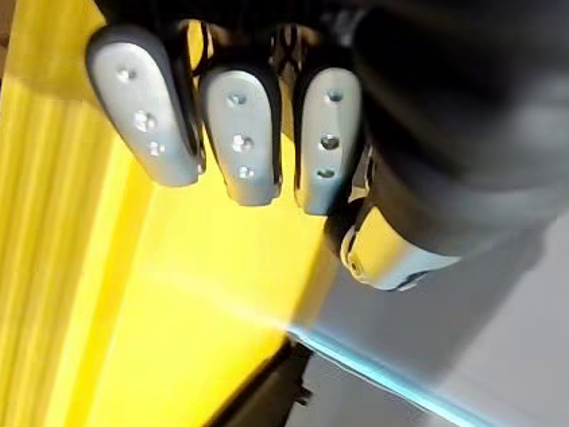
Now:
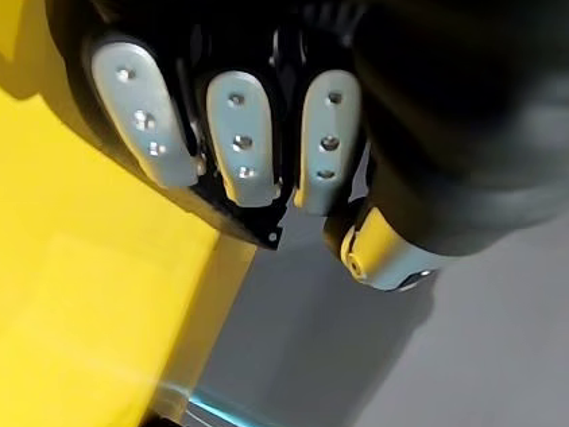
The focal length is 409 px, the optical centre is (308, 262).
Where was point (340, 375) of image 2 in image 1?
[443, 318]
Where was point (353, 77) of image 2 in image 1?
on the gripper
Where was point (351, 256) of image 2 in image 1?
on the gripper
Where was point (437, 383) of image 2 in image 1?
[545, 328]
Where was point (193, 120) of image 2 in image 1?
on the gripper
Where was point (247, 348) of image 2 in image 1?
[354, 293]
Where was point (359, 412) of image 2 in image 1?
[462, 354]
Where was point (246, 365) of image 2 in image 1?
[353, 308]
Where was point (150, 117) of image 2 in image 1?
on the gripper
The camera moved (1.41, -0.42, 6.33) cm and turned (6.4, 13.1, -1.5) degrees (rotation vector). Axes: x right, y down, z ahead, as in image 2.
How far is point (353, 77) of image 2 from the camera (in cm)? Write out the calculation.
In image 1: it moves with the camera, so can't triangulate
Estimated depth ≈ 7.9 cm
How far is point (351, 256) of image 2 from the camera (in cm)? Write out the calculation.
In image 1: it moves with the camera, so can't triangulate
Estimated depth ≈ 11.3 cm
